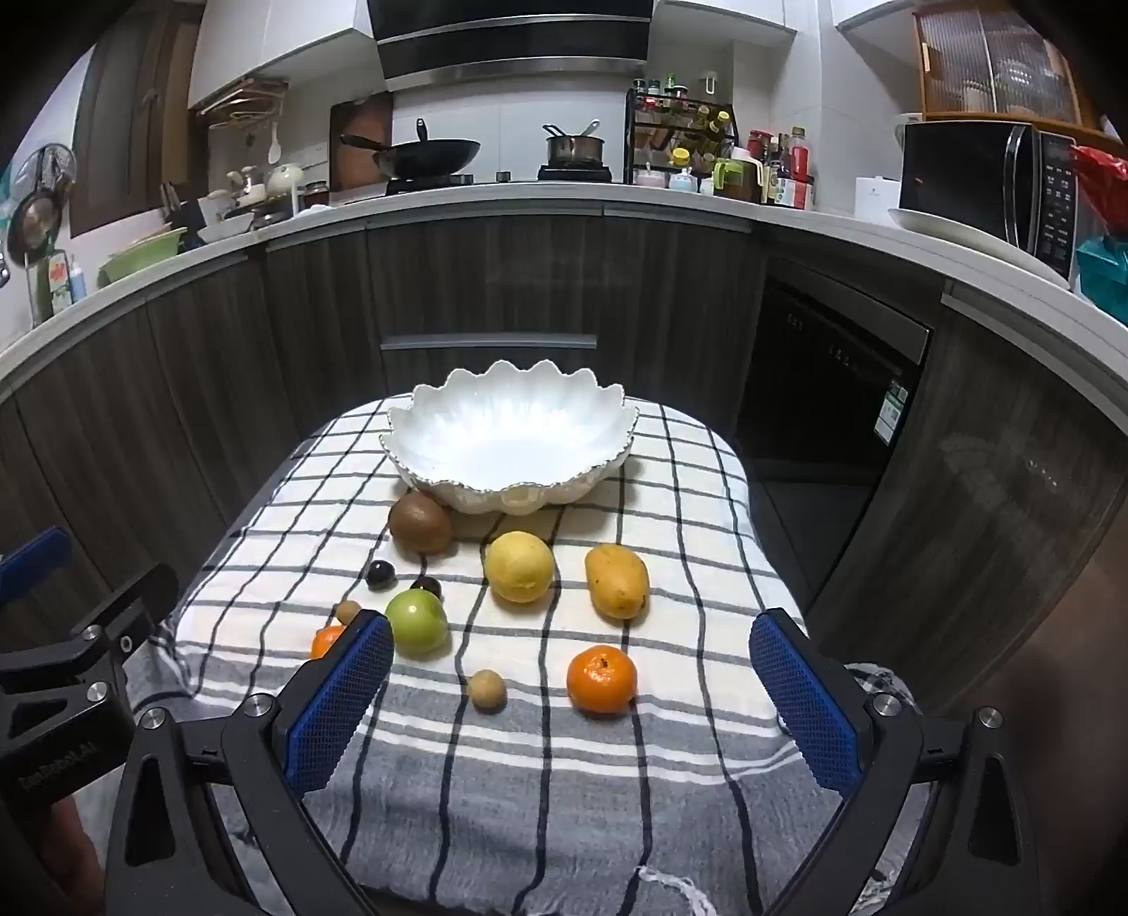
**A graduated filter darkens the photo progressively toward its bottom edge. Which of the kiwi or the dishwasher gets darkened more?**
the kiwi

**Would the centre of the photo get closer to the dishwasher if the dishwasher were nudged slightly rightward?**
no

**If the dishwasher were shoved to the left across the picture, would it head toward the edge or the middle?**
the middle

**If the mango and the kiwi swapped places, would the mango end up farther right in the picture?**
no

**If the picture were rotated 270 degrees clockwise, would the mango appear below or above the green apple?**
above

